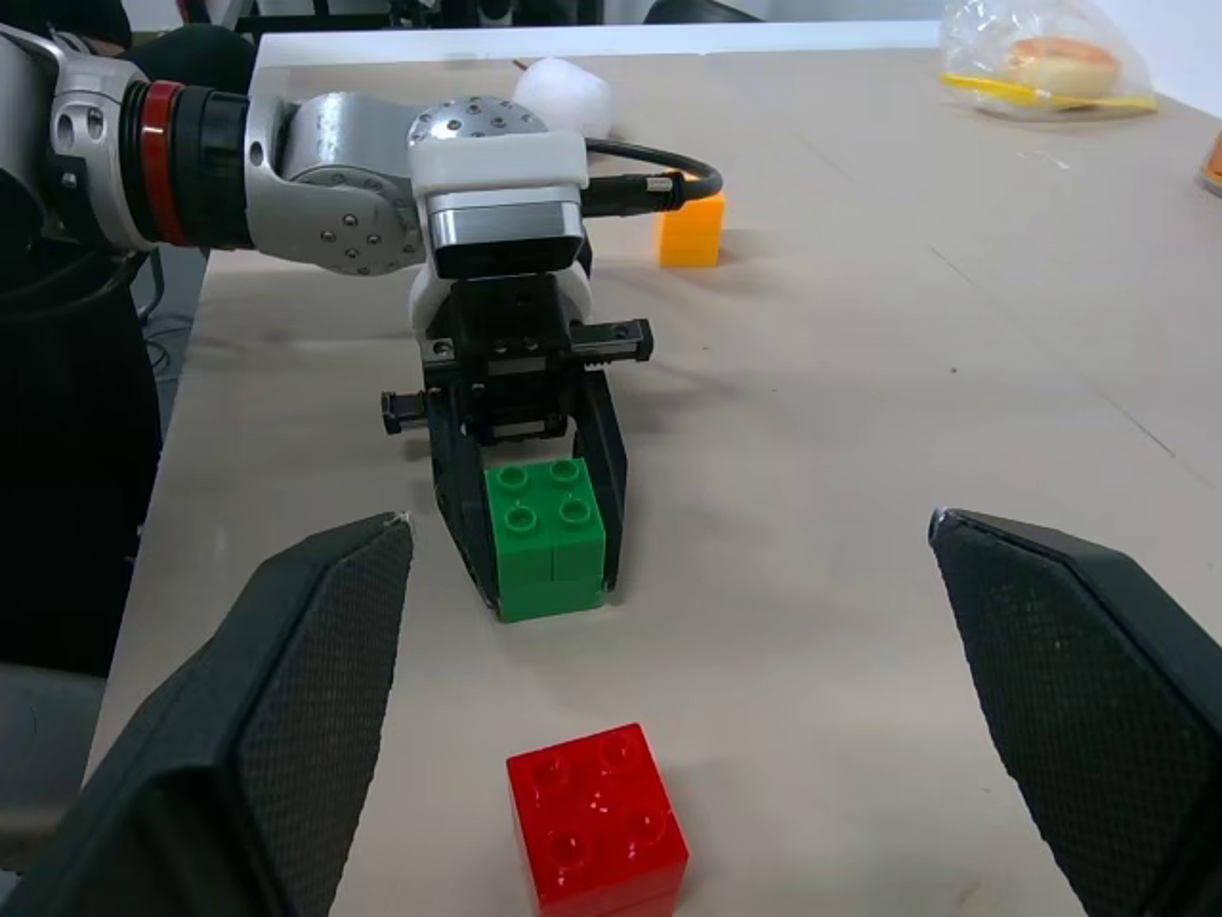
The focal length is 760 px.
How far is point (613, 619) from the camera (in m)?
0.22
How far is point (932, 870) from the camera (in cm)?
16.8
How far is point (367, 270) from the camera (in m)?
0.29
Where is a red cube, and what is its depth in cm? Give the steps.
Position in the image: (600, 835)
Opposite edges: (526, 849), (672, 814)
Size in the image = sqrt((672 - 526)^2 + (849 - 814)^2) = 150 px
Physical size: about 3.0 cm
Distance = focal length * physical size / size in the image = 760 * 3.0 / 150 = 15.2 cm
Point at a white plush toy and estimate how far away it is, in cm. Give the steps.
Position in the image: (558, 90)
Opposite edges: (521, 76), (611, 122)
Size in the image = sqrt((611 - 521)^2 + (122 - 76)^2) = 101 px
Physical size: about 6.3 cm
Distance = focal length * physical size / size in the image = 760 * 6.3 / 101 = 47.4 cm
